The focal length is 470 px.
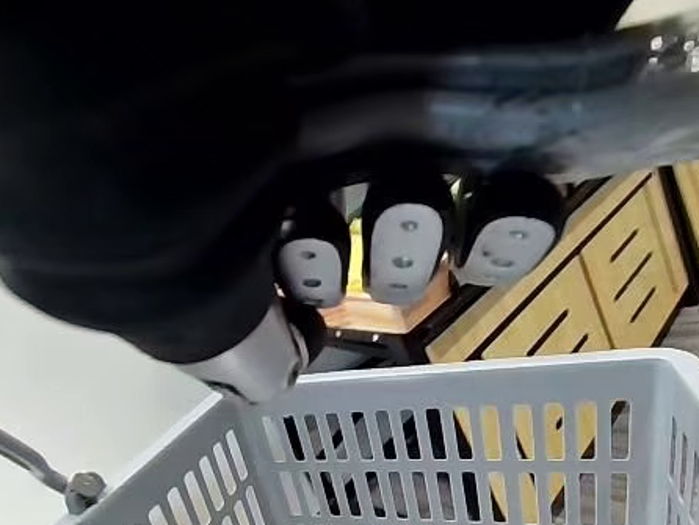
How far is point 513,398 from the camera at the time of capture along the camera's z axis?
0.808ft

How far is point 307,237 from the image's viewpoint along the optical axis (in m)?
0.08

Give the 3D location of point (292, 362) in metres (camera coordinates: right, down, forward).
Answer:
(-0.012, 0.021, 0.095)

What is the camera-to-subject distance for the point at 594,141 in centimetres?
8.3

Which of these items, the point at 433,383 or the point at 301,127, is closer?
the point at 301,127

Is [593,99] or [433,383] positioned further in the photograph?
[433,383]

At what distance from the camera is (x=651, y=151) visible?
0.08 meters

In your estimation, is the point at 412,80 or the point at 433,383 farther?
the point at 433,383

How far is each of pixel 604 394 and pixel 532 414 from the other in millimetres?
41

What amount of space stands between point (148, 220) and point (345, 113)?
0.03 m

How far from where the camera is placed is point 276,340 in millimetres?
87

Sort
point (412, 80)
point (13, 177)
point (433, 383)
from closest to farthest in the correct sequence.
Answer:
1. point (13, 177)
2. point (412, 80)
3. point (433, 383)

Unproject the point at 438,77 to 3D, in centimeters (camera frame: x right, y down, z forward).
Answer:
(1.2, -2.6, 7.3)

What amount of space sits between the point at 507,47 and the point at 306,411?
228 mm

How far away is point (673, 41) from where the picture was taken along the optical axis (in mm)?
75

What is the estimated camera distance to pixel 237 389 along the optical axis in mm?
94

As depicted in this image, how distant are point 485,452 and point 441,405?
0.03 metres

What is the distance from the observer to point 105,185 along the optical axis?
0.176 ft

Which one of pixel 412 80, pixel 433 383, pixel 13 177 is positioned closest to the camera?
pixel 13 177

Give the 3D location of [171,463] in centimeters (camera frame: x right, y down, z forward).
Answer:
(-8.7, 9.8, 21.7)

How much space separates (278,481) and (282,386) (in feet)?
0.70

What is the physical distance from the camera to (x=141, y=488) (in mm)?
198

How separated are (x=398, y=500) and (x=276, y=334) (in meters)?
0.27
